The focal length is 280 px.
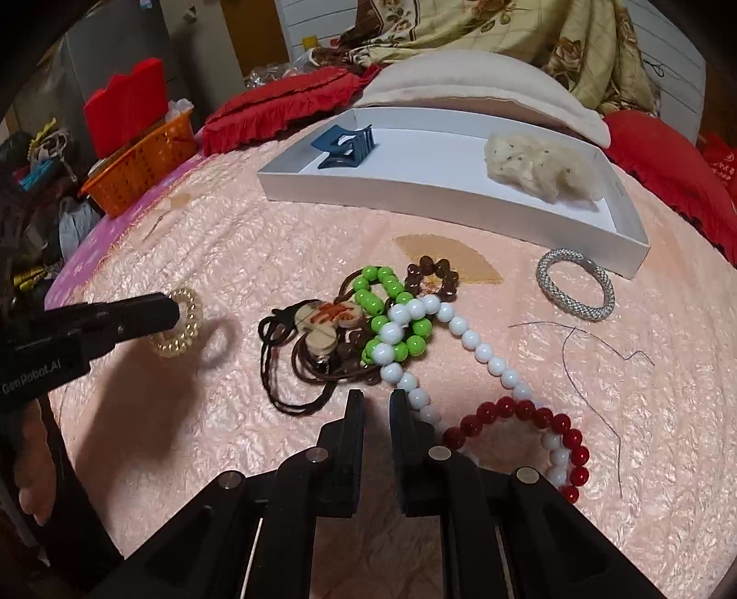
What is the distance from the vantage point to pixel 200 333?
168mm

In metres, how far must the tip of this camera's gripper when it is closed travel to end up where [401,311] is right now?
0.047

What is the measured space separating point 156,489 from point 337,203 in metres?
0.250

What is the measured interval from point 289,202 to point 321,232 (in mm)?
70

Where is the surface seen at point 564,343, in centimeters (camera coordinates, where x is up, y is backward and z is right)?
(-0.9, -12.9, 10.6)

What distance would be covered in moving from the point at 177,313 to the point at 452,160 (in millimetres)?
277

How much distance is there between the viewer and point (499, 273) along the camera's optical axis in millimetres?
161

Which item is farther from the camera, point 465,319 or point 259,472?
point 465,319

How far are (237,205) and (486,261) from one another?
0.250m

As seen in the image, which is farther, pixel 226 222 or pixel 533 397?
pixel 226 222

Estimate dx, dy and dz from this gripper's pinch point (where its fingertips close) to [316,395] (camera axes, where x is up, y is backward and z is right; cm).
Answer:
(0.3, -0.6, -2.8)

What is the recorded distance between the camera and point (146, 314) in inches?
4.48

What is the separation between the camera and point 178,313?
0.427 ft

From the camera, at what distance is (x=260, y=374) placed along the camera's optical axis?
146 mm

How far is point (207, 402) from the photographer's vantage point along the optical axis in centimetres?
14.0

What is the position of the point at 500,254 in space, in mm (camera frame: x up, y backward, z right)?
(48, -170, 85)

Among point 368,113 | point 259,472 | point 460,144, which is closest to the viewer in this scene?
point 259,472

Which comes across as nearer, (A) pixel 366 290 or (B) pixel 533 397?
(B) pixel 533 397

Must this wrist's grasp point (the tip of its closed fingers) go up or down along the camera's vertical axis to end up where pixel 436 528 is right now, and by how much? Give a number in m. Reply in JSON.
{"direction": "down", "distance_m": 0.047}

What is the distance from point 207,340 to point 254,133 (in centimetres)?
37.6

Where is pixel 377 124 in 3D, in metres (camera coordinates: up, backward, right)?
(0.285, -0.325, 0.009)

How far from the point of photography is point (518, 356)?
13.1cm

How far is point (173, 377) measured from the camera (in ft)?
0.500

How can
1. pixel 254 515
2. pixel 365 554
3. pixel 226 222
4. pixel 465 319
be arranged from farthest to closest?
1. pixel 226 222
2. pixel 465 319
3. pixel 365 554
4. pixel 254 515

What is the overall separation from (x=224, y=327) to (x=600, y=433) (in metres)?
0.227

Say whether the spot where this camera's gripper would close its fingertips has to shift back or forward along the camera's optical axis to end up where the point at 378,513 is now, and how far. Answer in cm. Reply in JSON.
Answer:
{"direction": "back", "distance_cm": 2.8}

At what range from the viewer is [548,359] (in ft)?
0.416
